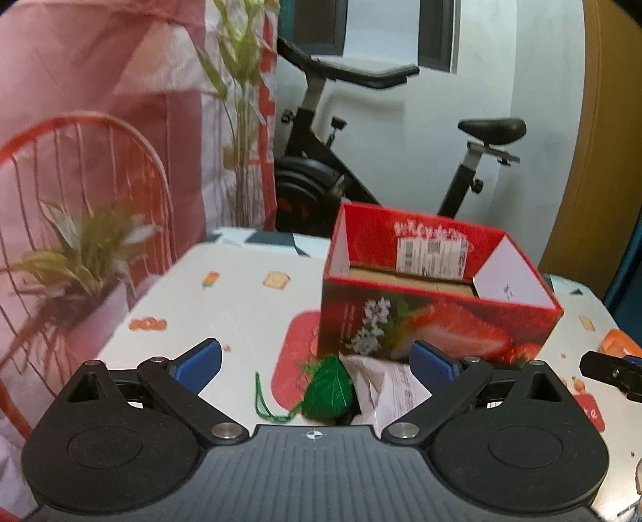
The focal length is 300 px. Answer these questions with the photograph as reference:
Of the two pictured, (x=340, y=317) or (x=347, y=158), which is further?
(x=347, y=158)

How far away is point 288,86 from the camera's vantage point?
3.597 ft

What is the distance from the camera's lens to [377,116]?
1.120 m

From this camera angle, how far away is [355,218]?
502 millimetres

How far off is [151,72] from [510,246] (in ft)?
2.098

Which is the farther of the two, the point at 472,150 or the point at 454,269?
the point at 472,150

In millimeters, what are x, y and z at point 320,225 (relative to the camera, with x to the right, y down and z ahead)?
(18, -168, 1090)

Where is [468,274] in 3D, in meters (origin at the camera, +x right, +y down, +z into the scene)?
(0.289, 0.007, 0.512)

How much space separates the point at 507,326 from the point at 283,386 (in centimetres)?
27.8

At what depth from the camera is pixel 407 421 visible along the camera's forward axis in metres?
0.064

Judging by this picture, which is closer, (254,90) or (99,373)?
(99,373)

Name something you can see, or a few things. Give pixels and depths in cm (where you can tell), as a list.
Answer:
- crumpled white packet (384, 385)
- exercise bike (322, 153): 98.1 cm
- green zongzi-shaped soft toy (330, 392): 28.5 cm
- red mat (295, 353): 38.5 cm
- red wire chair (72, 169)
- red strawberry-print box (437, 297): 29.5 cm

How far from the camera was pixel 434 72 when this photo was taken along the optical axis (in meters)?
0.968

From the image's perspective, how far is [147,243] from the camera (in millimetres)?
434

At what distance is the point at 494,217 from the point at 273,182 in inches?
38.12

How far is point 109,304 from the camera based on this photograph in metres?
0.357

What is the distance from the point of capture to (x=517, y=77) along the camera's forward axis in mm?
842

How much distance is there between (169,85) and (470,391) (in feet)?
1.731
